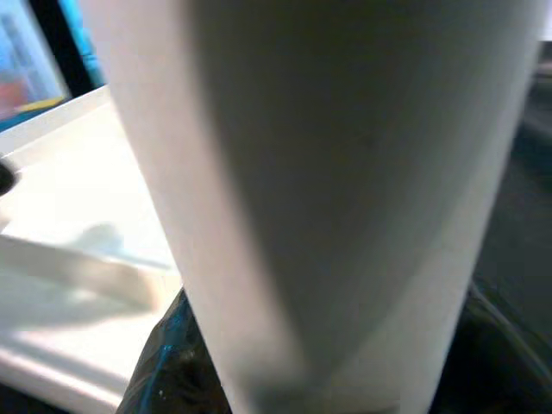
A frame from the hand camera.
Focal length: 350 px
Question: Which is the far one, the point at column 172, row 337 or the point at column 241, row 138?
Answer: point at column 172, row 337

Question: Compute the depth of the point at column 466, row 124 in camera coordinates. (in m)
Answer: 0.044

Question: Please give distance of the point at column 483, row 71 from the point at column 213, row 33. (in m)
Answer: 0.032

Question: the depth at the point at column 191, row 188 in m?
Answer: 0.047

